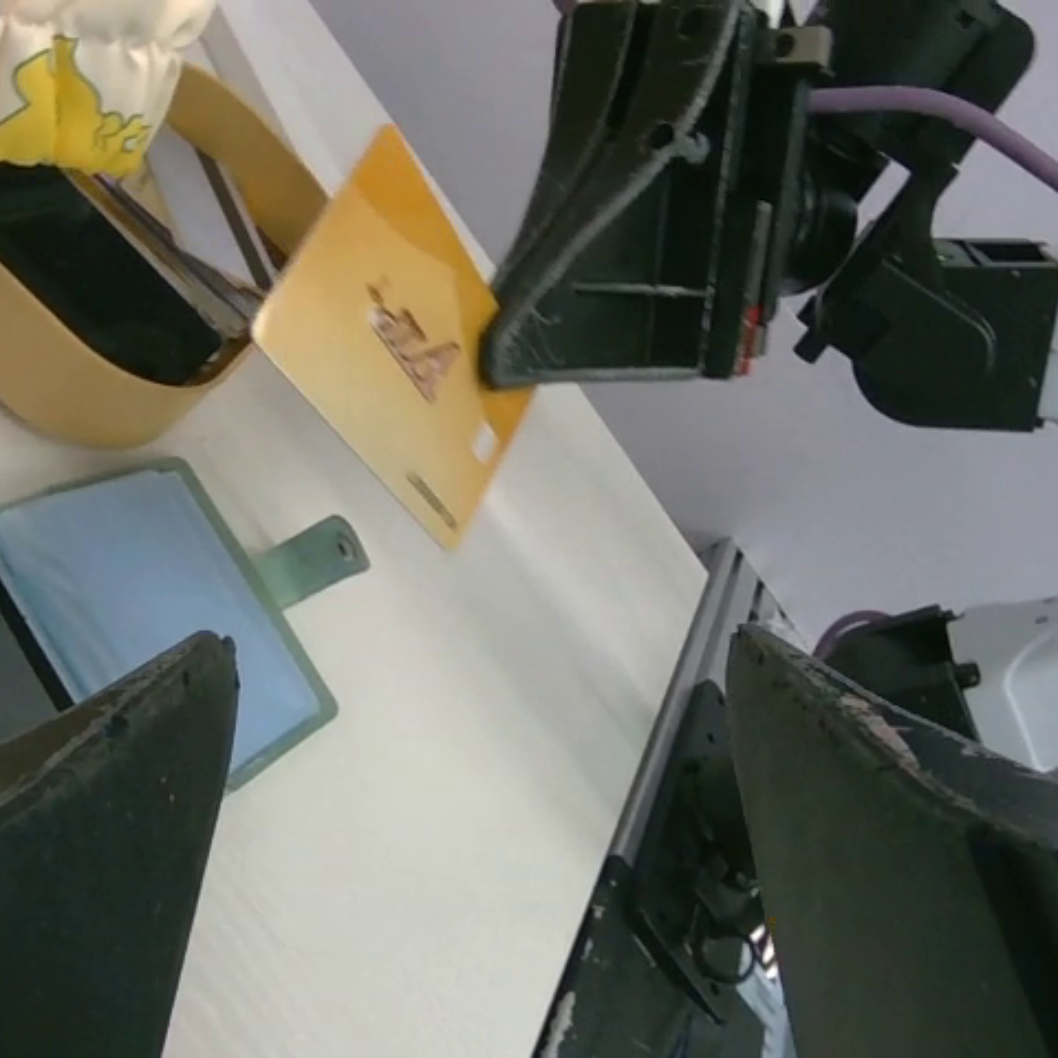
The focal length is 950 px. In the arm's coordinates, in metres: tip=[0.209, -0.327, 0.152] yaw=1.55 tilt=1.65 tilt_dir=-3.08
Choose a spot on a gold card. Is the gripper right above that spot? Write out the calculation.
Gold card: pixel (375, 314)
Going straight down, the gripper lands at: (31, 930)
Offset right in the picture ≈ -0.027 m, ignoring height (the point only appears right of the landing spot because of the viewpoint)
Offset up in the picture ≈ 0.068 m
Picture right, in the arm's axes = (cos(yaw), sin(yaw)) = (cos(1.55), sin(1.55)) = (0.021, 1.000)
Picture up, in the arm's axes = (-sin(yaw), cos(yaw)) = (-1.000, 0.021)
Move = offset right * picture right + offset up * picture up = -0.027 * (0.021, 1.000) + 0.068 * (-1.000, 0.021) = (-0.069, -0.026) m
Goal = tip + move = (0.209, -0.327) + (-0.069, -0.026) = (0.140, -0.353) m
Distance to move = sqrt((-0.069)^2 + (-0.026)^2) = 0.074 m
Lined up (within 0.02 m)? 0.074 >= 0.02, so no
